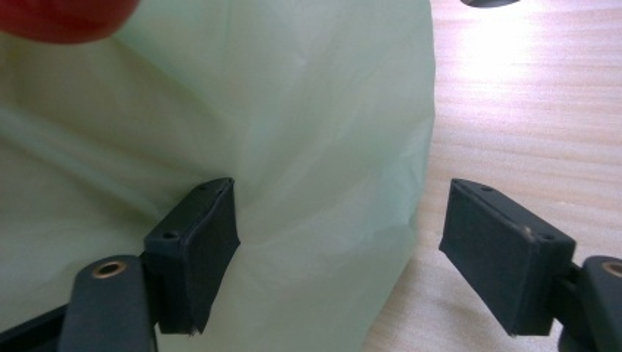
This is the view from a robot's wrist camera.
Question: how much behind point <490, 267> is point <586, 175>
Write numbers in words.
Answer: Five centimetres.

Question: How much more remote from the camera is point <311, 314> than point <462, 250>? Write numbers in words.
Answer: Three centimetres.

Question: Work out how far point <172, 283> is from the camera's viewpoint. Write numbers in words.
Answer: Seven centimetres.

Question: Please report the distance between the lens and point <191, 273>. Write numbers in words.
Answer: Seven centimetres.

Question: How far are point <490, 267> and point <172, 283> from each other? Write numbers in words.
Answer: Seven centimetres.

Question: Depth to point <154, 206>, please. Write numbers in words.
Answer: Nine centimetres.

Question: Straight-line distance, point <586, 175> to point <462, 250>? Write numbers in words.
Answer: Nine centimetres.

